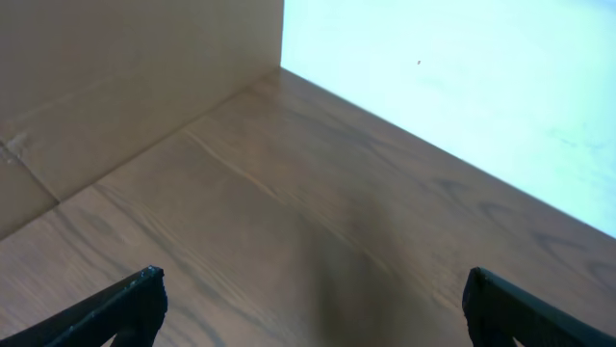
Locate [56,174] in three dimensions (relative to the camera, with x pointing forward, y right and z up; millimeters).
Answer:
(492, -404, -1)

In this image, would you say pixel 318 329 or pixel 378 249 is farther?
pixel 378 249

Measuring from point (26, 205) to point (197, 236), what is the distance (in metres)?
0.262

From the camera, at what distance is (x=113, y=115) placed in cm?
52.1

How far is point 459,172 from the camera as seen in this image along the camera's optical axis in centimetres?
68.4

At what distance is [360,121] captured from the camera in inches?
29.75

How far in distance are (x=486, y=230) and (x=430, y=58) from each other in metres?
0.352

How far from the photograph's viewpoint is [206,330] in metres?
0.427

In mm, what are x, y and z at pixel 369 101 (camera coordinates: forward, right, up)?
(769, 144, 178)

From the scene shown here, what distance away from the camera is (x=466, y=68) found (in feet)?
1.944

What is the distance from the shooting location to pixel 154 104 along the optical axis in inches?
22.93

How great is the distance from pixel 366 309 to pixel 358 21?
0.563m

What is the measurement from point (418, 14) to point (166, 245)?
60.6 centimetres

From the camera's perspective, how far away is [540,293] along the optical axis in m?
0.519

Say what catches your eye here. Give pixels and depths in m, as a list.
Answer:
- tan cardboard panel [116, 87]: 0.501 m

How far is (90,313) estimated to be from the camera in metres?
0.066

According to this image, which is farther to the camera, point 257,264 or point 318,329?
point 257,264
